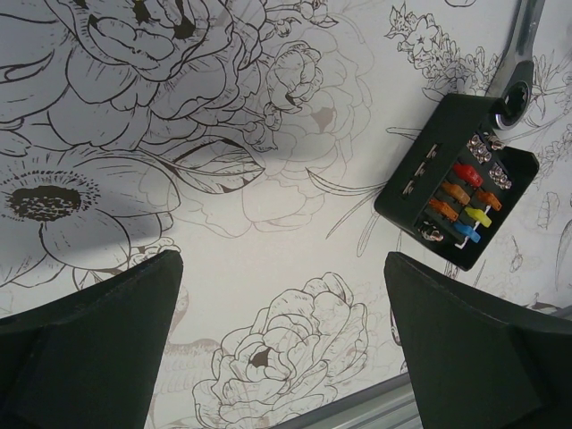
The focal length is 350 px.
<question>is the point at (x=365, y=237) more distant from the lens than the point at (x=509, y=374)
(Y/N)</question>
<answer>Y</answer>
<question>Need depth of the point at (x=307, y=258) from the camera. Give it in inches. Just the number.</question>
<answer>8.4</answer>
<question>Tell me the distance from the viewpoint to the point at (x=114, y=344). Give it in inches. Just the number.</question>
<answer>3.8</answer>
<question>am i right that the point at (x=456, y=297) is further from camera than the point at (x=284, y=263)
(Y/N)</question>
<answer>N</answer>
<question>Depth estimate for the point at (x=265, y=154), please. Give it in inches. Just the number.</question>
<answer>6.8</answer>
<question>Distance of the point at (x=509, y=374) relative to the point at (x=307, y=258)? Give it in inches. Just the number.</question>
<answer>5.9</answer>
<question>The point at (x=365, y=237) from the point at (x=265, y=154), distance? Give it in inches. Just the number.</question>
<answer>3.7</answer>
